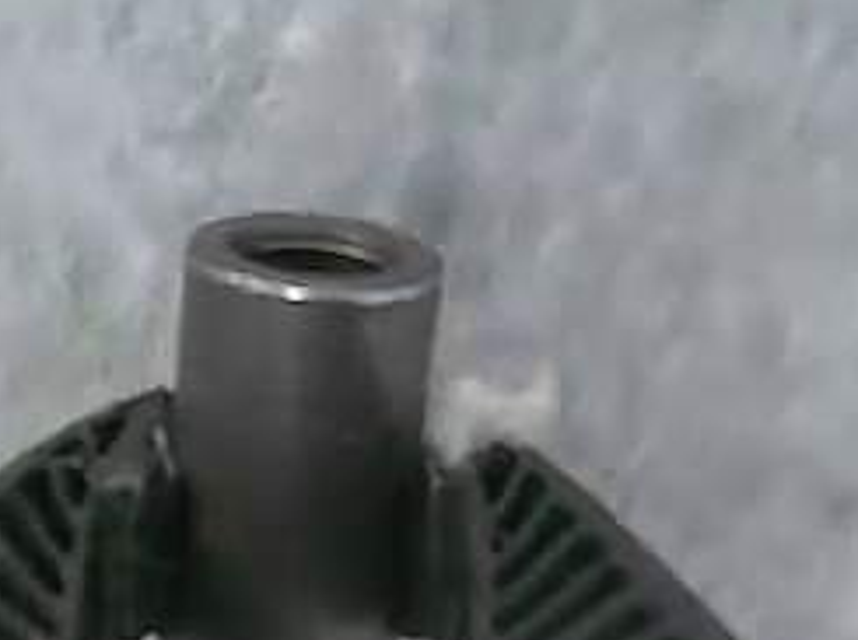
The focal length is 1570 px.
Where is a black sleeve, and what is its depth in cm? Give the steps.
Position in the image: (302, 403)
Edge pixels: (181, 469), (426, 485)
Size in the image = sqrt((426 - 181)^2 + (485 - 469)^2) = 246 px
Real size: about 1.9 cm
Depth = focal length * real size / size in the image = 1570 * 1.9 / 246 = 12.1 cm
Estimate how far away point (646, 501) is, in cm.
16.7
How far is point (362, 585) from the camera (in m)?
0.122
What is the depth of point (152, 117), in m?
0.165
